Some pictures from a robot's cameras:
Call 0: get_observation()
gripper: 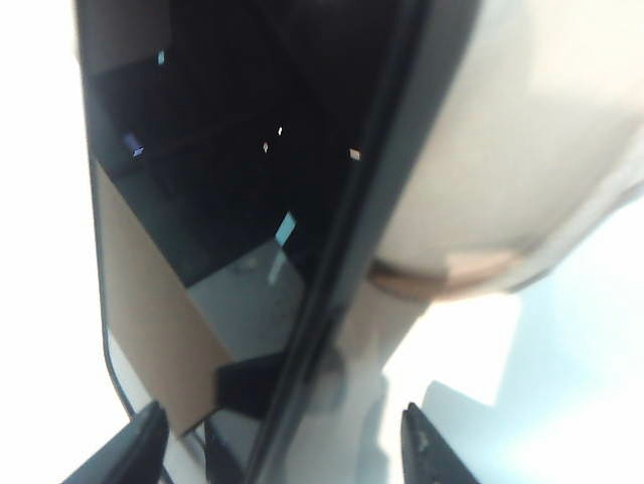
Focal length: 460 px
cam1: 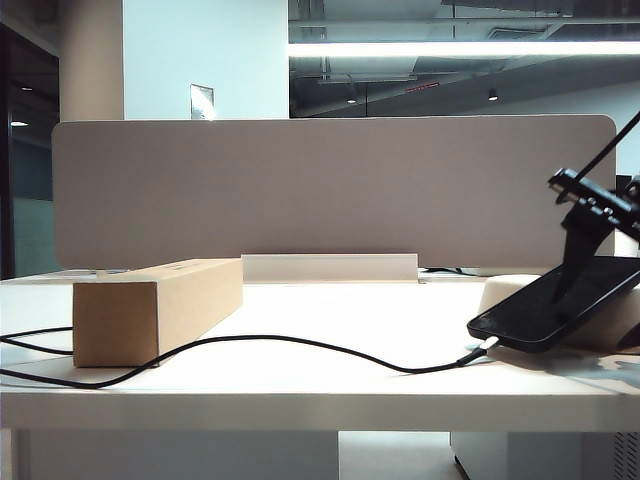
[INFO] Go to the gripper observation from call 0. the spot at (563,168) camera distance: 0.096 meters
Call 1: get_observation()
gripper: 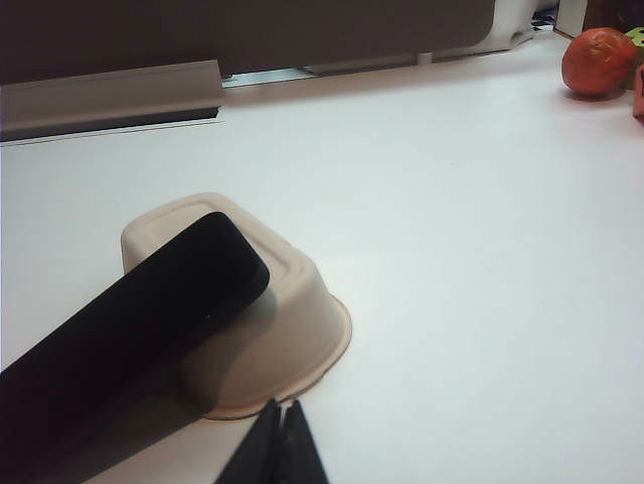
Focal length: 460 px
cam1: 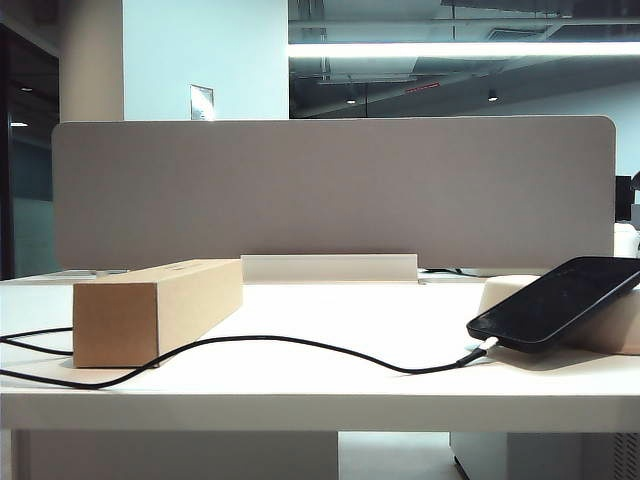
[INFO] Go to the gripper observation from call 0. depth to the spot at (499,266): 0.106 meters
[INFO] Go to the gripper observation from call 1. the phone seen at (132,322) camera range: 0.231 meters
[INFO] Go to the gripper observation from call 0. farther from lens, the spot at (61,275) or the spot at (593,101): the spot at (61,275)
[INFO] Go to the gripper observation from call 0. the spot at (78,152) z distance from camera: 0.221 meters
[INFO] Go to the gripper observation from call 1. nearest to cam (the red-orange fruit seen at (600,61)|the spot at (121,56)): the red-orange fruit seen at (600,61)
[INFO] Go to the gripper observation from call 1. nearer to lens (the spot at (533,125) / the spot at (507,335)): the spot at (507,335)
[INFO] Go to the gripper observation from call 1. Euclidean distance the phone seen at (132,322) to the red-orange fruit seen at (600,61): 0.555 meters
